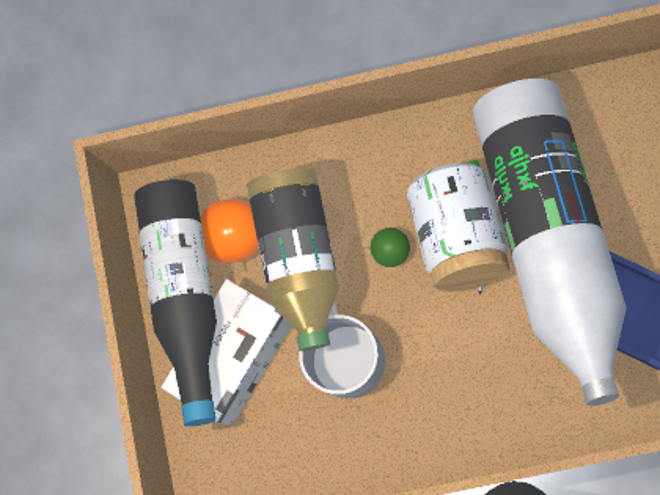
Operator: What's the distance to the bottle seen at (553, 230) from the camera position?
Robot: Roughly 4.1 ft
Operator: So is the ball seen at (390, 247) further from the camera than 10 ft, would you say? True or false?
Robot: False
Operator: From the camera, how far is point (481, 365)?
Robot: Roughly 4.5 ft
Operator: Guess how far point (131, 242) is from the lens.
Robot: Roughly 4.7 ft
